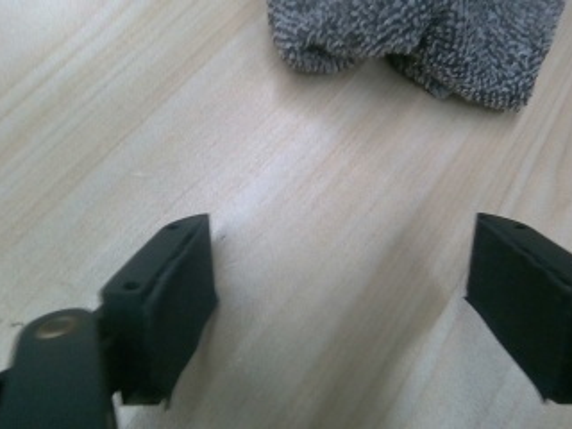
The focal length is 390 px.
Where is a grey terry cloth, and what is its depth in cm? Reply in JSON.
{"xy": [465, 47], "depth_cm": 11.7}
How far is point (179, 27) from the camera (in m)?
0.129
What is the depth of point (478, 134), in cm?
13.0
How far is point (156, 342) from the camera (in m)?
0.064
